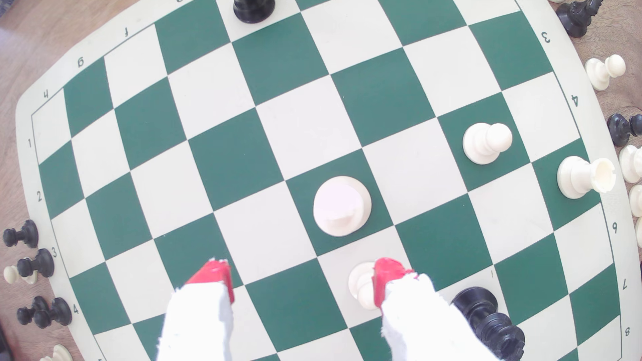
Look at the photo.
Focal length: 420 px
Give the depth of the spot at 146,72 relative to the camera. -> 188mm.
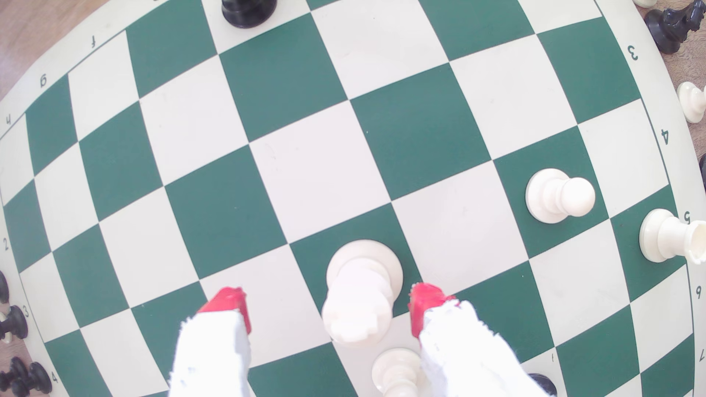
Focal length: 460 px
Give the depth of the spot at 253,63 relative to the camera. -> 150mm.
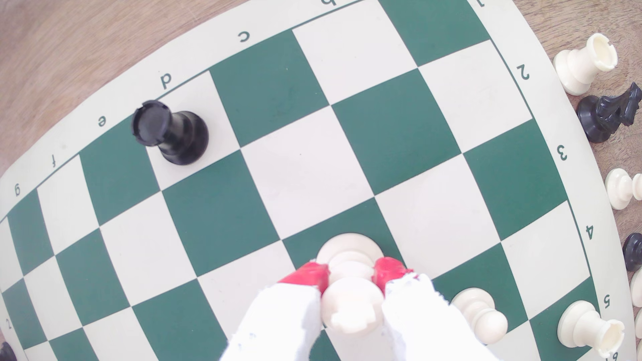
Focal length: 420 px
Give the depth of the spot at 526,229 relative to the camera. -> 147mm.
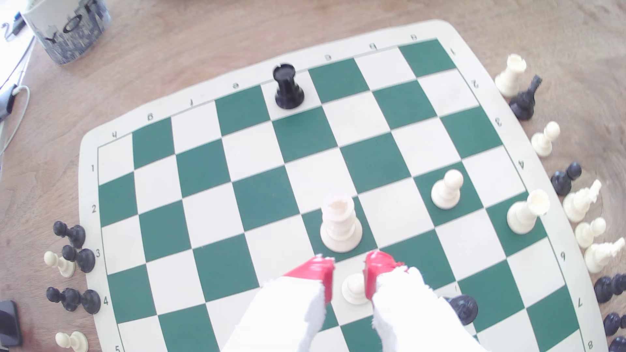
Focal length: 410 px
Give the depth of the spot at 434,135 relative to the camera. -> 266mm.
